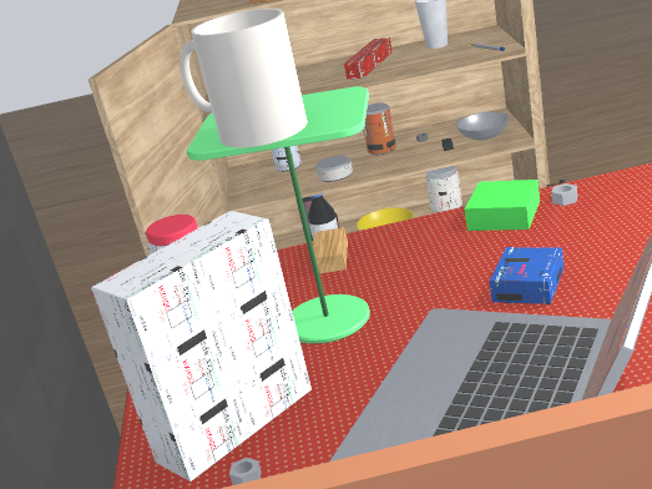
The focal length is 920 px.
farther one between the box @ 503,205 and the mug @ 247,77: The box.
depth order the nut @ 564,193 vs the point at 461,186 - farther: The point at 461,186.
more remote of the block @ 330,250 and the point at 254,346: The block @ 330,250.
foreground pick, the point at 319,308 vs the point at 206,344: The point at 206,344.
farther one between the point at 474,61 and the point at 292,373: The point at 474,61.
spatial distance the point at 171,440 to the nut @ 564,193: 0.657 m.
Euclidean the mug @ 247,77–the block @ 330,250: 0.374 m.
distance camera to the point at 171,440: 0.862 m.
